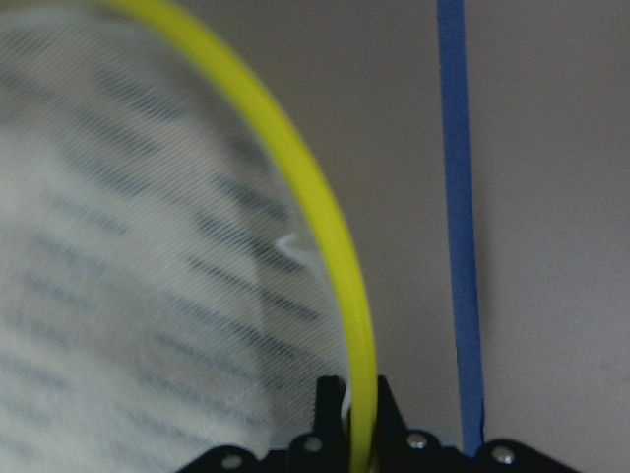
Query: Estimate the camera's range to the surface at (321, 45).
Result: 17.1 cm
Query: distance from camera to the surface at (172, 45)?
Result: 15.2 cm
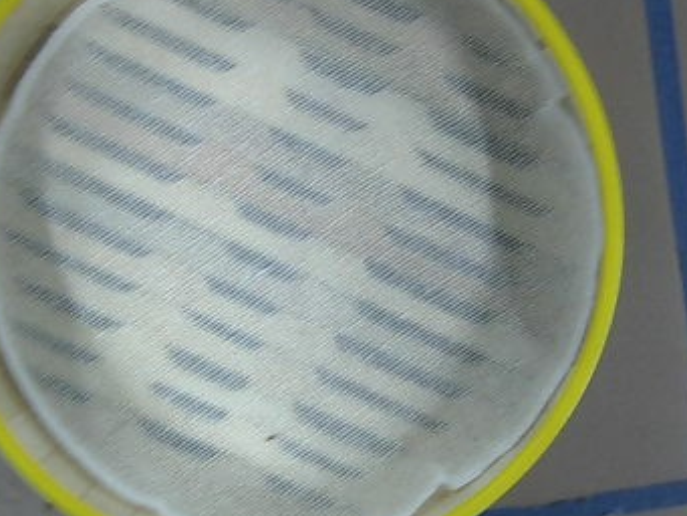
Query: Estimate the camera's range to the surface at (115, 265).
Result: 34.1 cm
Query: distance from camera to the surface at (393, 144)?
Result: 33.7 cm
